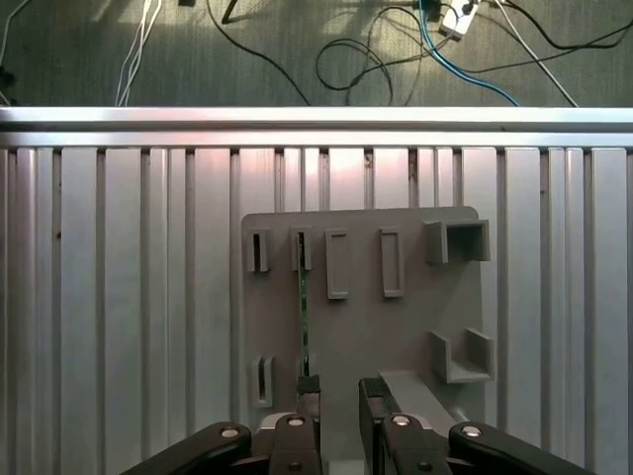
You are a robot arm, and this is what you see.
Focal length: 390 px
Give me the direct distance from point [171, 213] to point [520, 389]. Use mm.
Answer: 349
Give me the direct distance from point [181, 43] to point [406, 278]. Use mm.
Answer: 1173
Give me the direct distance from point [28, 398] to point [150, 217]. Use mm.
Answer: 193
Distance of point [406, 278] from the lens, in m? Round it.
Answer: 0.34
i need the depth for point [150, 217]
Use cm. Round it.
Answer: 35
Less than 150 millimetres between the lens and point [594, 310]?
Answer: no
